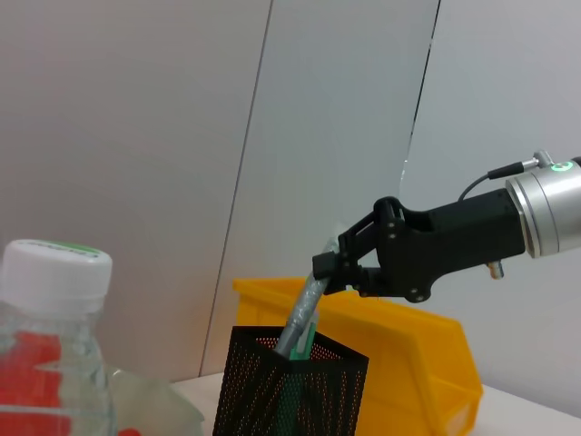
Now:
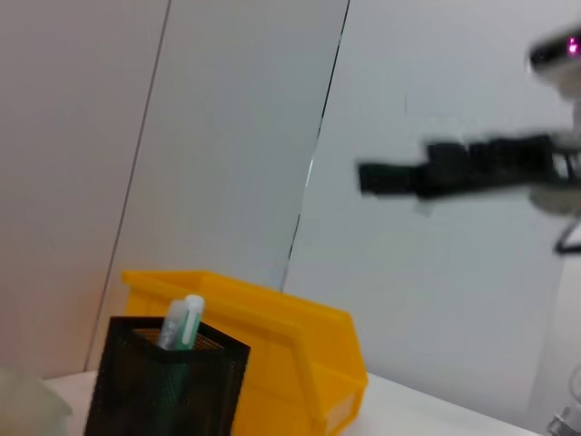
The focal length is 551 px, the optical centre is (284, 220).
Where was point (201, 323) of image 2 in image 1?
[316, 333]
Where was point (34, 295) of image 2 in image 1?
[155, 304]
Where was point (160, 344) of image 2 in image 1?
[281, 354]
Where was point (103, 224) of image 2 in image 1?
[213, 235]
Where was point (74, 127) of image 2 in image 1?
[188, 144]
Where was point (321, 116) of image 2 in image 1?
[414, 119]
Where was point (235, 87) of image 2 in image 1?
[332, 95]
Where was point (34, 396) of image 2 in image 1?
[165, 401]
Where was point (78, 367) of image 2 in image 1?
[194, 372]
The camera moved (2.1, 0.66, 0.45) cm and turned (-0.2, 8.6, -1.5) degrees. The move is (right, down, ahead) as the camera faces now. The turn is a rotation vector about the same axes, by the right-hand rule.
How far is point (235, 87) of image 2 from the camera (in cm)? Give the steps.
Same point in image 1: (332, 95)
Lens distortion: small
Without the rotation = (332, 95) rotated by (0.2, -8.6, 1.5) degrees = (252, 93)
Disparity in x = 252 - 235 = 17 px
Pixels from centre = 252 - 284 = -32 px
Depth = (focal length · move right - pixels from centre · move ahead) / disparity = (551 · 2.1 - (-32) · 0.45) / 17 = (1157.1 - (-14.4)) / 17 = 1171.5 / 17 = 68.9 cm
